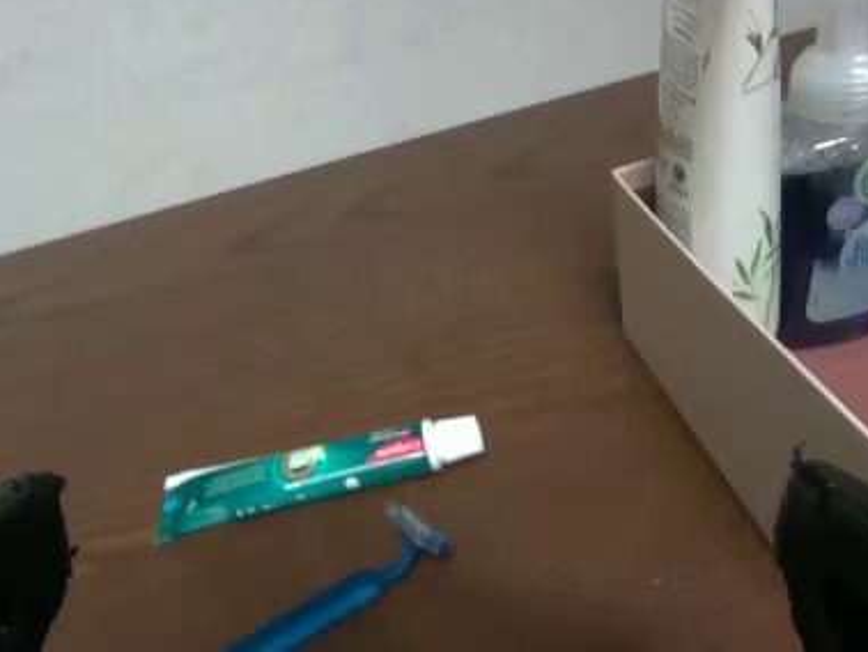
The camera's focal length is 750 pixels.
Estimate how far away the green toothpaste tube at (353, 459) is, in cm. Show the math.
True size ≈ 14.3 cm
Edge pixels: (163, 509), (479, 427)
Apparent size = √((479 - 163)² + (509 - 427)²) = 326 px
Distance from the camera = focal length × true size / apparent size = 750 × 14.3 / 326 = 32.9 cm
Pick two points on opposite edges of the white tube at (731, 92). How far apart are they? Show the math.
True size ≈ 4.2 cm
Edge pixels: (660, 92), (779, 92)
Apparent size = 779 - 660 = 119 px
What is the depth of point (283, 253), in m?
0.507
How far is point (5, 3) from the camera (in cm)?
51.4
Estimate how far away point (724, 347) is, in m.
0.250
